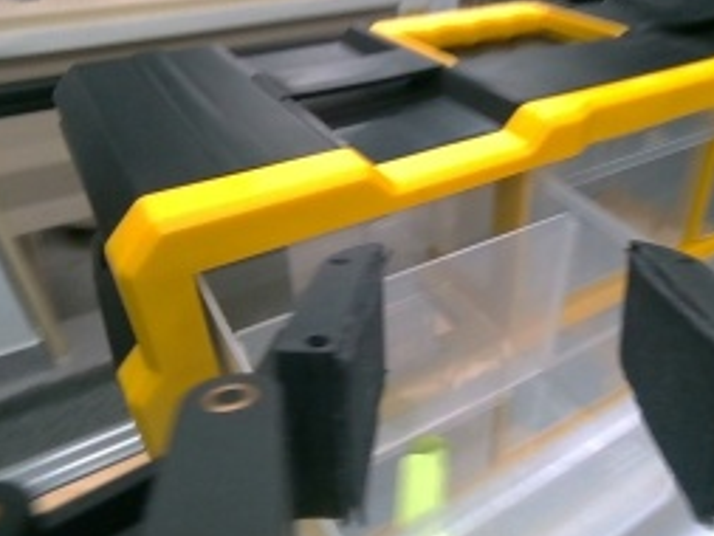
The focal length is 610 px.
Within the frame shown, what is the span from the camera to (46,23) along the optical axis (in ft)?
3.817

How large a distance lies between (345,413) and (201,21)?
1316 millimetres

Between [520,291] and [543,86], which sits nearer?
[520,291]

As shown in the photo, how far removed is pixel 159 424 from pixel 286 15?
127.7 centimetres

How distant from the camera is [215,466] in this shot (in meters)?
0.060

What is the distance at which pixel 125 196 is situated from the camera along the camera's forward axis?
17.1 cm

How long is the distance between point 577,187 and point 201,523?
0.216m

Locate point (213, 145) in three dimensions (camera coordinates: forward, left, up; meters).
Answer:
(0.188, 0.042, 0.037)

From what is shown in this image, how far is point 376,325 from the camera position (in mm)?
92

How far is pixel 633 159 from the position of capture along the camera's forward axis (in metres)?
0.229

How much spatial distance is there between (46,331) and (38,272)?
0.434ft

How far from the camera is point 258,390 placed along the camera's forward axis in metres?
0.071

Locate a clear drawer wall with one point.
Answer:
[483, 291]

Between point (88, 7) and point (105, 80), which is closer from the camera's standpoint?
point (105, 80)

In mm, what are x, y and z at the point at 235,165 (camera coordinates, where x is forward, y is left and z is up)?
(177, 33, 29)

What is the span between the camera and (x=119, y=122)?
0.206 m

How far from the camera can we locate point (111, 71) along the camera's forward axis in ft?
0.826

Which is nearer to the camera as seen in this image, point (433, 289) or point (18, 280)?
point (433, 289)
